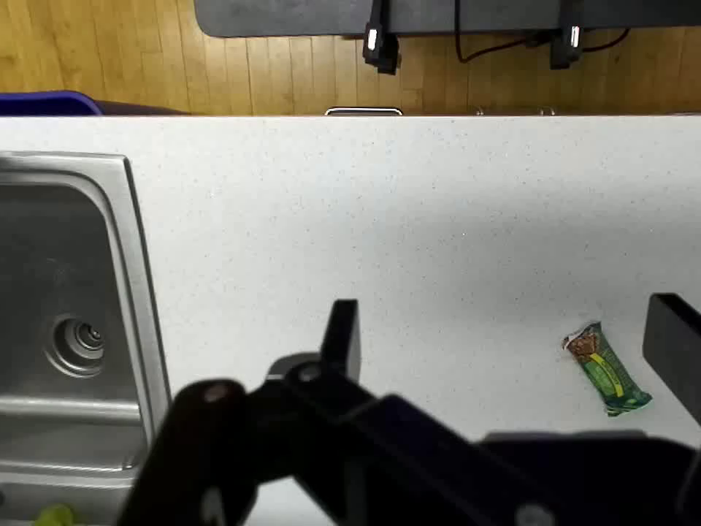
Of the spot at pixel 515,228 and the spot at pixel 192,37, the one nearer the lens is the spot at pixel 515,228.
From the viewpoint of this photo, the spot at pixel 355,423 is 3.6 inches away.
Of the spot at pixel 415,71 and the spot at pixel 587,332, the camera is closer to the spot at pixel 587,332.
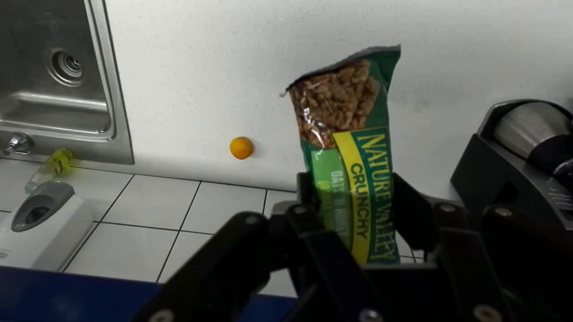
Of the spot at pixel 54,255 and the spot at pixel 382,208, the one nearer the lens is the spot at pixel 382,208.
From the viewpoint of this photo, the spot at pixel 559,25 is 27.9 inches away.
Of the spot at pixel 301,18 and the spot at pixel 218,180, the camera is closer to the spot at pixel 301,18.
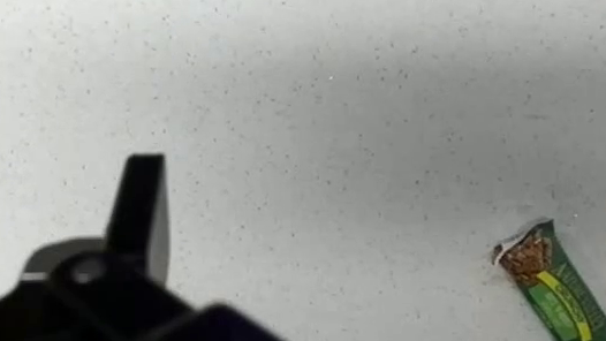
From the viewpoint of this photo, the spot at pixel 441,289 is 26.6 inches away.
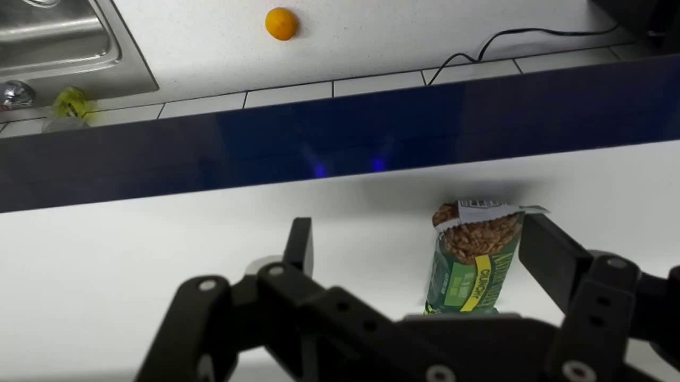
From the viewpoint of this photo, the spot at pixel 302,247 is 5.1 inches away.
